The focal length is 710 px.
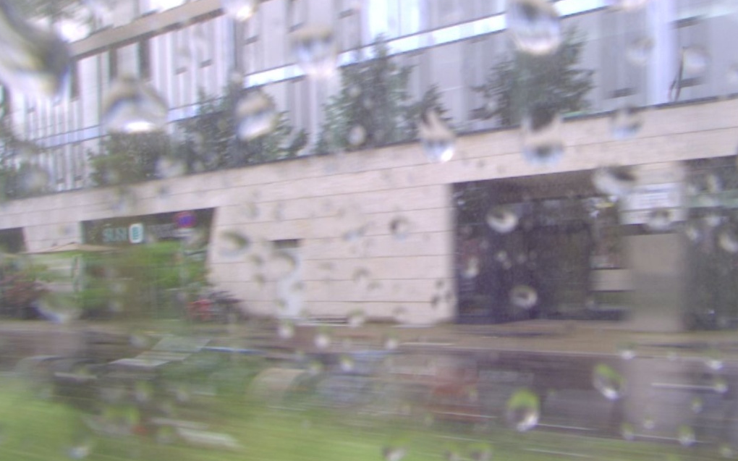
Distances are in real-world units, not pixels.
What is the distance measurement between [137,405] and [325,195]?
17772mm

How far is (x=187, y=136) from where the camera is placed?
1105 inches

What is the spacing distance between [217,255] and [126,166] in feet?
67.7

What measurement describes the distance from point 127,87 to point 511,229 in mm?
16189

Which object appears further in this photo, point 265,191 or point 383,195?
point 265,191

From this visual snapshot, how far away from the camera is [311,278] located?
72.6 ft

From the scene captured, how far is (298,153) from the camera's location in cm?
2382

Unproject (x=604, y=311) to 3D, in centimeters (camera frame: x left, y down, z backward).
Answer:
(-765, 250, -2222)

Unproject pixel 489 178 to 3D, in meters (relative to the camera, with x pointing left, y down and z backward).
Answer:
(-3.11, -1.29, -18.20)

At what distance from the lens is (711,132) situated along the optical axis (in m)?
14.6

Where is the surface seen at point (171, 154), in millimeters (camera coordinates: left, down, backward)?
(7004, -2588, -27301)

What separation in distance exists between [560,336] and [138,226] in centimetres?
1203

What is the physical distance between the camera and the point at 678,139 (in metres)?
15.0

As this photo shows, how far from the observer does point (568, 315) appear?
71.2 feet

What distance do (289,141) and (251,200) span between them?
10.7 ft

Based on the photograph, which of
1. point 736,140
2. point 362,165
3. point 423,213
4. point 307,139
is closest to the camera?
point 736,140

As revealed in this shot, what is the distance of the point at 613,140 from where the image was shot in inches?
631

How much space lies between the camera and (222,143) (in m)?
29.2

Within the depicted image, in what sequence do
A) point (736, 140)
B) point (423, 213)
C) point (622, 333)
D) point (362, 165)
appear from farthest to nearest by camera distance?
point (362, 165), point (423, 213), point (622, 333), point (736, 140)

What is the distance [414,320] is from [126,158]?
50.2 feet

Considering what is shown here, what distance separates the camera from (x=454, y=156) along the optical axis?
1887cm

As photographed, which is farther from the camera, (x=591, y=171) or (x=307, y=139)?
(x=307, y=139)

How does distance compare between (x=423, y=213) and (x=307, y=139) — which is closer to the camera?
(x=423, y=213)
